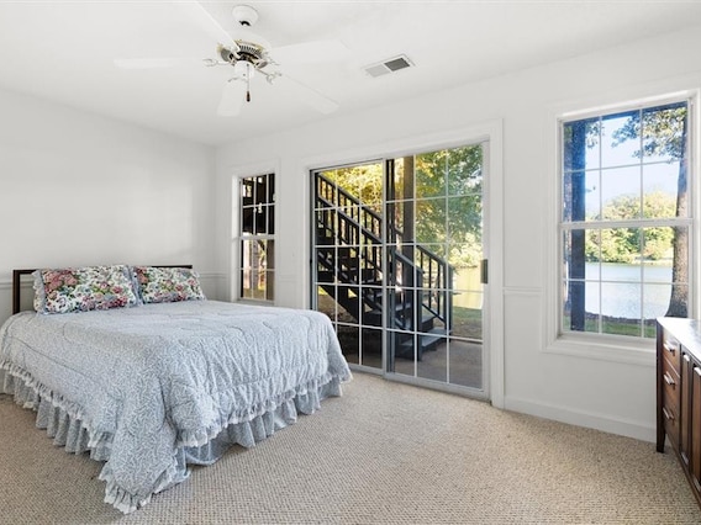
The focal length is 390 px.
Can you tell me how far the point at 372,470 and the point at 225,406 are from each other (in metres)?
0.87

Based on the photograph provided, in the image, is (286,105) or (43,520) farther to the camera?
(286,105)

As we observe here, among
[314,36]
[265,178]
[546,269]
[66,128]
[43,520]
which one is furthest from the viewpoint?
[265,178]

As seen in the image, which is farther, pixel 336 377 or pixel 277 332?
pixel 336 377

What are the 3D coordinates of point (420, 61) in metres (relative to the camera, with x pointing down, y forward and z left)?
(-1.41, 2.75, -0.49)

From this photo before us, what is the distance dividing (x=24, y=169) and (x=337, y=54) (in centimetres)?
303

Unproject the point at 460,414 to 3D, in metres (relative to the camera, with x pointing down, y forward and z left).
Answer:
(1.10, 2.84, -0.79)

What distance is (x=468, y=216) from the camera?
10.6ft

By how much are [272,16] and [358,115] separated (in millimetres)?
1598

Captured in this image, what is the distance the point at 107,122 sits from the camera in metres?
3.80

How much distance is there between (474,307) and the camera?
3.22 m

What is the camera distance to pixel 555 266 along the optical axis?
2.81 meters

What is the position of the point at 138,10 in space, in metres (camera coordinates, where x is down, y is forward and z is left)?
(-1.40, 2.14, 1.18)

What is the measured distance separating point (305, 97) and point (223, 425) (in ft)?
6.61

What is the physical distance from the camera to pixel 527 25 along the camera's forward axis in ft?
7.73

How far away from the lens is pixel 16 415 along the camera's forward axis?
2697mm

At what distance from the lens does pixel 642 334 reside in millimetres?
2622

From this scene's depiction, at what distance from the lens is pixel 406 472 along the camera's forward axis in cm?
207

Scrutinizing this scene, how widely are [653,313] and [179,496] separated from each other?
2.98 metres

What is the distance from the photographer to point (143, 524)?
1632 mm

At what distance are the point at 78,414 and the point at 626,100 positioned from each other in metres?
3.80

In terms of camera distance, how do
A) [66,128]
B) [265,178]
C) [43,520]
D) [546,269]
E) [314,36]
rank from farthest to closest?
[265,178], [66,128], [546,269], [314,36], [43,520]

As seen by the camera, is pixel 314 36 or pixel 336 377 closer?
pixel 314 36
